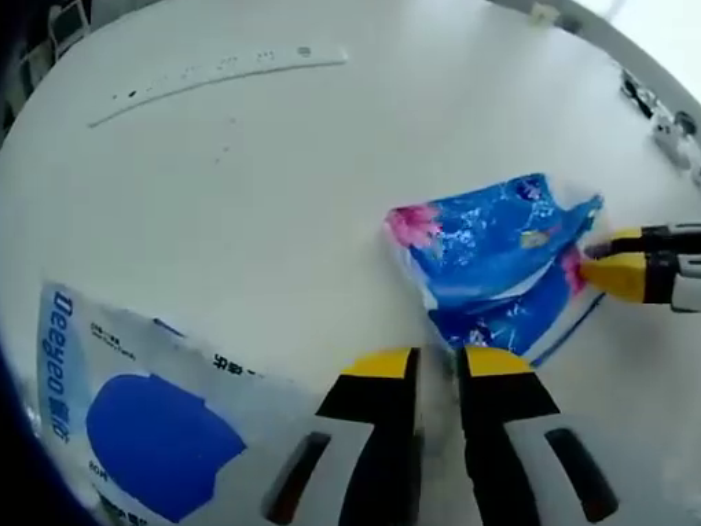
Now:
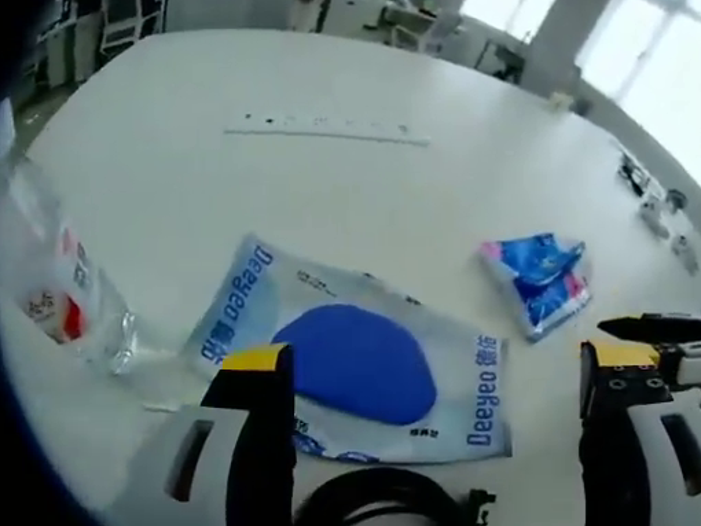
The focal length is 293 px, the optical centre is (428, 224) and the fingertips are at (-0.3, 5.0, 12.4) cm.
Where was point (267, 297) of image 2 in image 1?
[76, 362]
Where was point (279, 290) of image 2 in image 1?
[84, 352]
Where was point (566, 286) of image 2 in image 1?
[567, 276]
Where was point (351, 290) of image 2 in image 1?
[147, 347]
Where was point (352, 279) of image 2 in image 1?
[146, 330]
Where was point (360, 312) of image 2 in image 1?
[159, 383]
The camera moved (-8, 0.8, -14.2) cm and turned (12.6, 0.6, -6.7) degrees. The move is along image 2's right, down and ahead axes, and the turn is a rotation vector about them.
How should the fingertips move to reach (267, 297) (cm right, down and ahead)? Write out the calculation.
Match in image 1: (76, 362)
Lens distortion: too large to triangulate
Depth by eye ≈ 17.1 cm
Right of the camera ≈ -10.8 cm
Down from the camera ≈ 4.9 cm
Offset = (right, down, depth) - fingertips = (-10.8, 4.9, 17.1) - (-0.3, 5.0, 12.4) = (-10.5, -0.1, 4.7) cm
Would the fingertips close on that exact spot? no
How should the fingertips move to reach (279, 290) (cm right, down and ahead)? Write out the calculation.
Match in image 1: (84, 352)
Lens distortion: too large to triangulate
Depth by eye ≈ 17.9 cm
Right of the camera ≈ -10.2 cm
Down from the camera ≈ 4.5 cm
Offset = (right, down, depth) - fingertips = (-10.2, 4.5, 17.9) - (-0.3, 5.0, 12.4) = (-9.9, -0.5, 5.5) cm
Would the fingertips close on that exact spot? no
